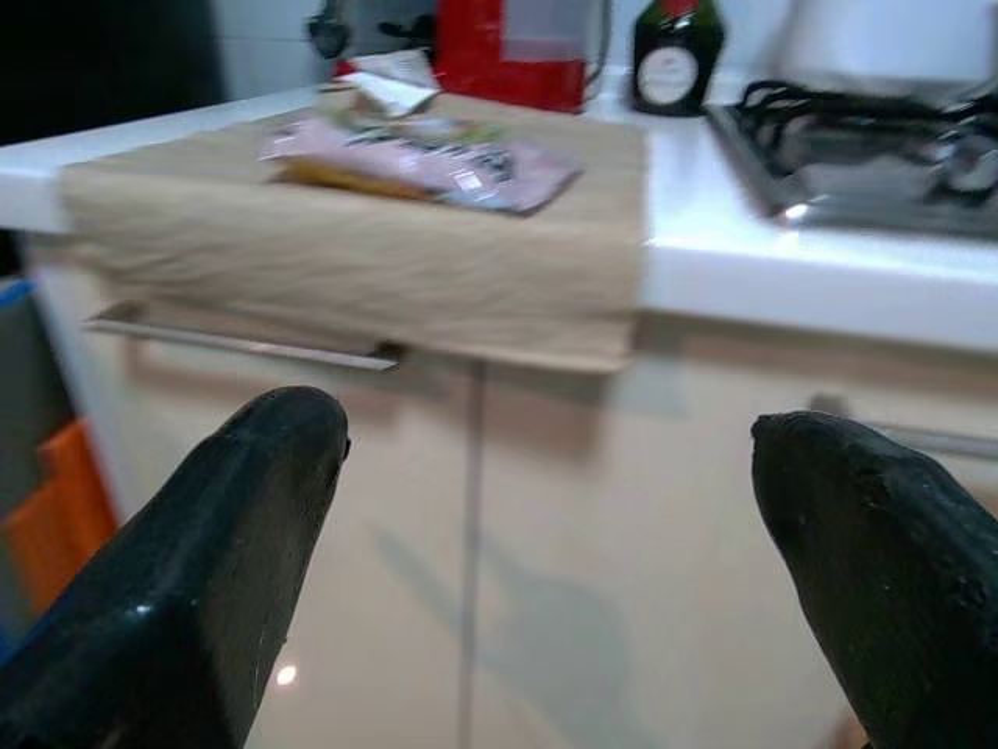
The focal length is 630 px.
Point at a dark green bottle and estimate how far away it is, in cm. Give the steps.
Pixel: (677, 31)
Opposite edges: (633, 55), (717, 59)
Span in pixels = sqrt((717 - 633)**2 + (59 - 55)**2) = 84 px
Physical span ~ 8.8 cm
Depth = focal length * physical span / span in pixels = 630 * 8.8 / 84 = 66.0 cm
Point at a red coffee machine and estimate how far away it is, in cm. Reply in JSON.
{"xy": [504, 50], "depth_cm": 59.7}
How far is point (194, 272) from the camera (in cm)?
37.0
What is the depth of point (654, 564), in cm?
43.2
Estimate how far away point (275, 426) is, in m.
0.08
